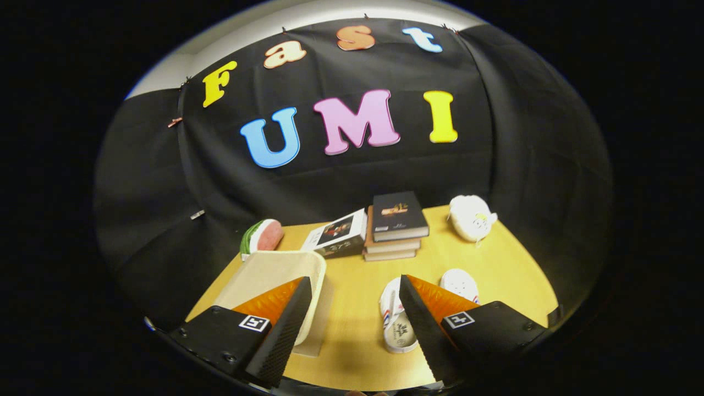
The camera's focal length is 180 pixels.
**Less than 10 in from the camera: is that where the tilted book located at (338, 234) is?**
no

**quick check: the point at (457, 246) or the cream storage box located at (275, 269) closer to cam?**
The cream storage box located at (275, 269) is nearer.

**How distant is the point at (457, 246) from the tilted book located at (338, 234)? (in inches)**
Roughly 16 in.

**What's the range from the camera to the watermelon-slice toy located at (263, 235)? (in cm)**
Somewhere near 64 cm.

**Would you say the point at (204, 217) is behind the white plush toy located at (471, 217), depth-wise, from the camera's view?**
yes

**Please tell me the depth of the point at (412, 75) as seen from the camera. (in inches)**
Roughly 24 in from the viewpoint.

